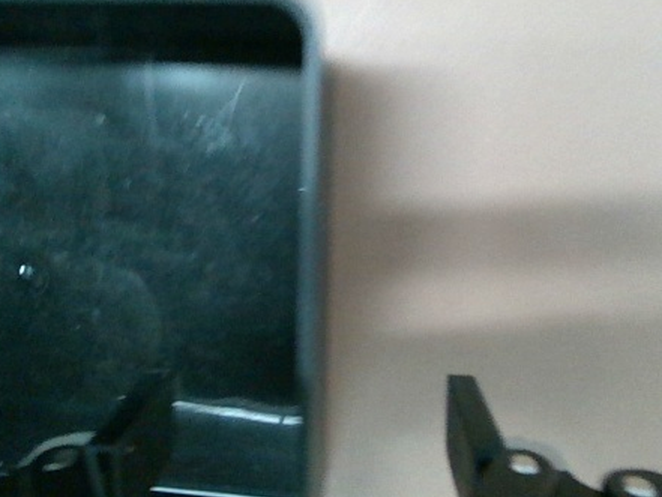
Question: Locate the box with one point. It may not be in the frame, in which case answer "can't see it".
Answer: (95,201)

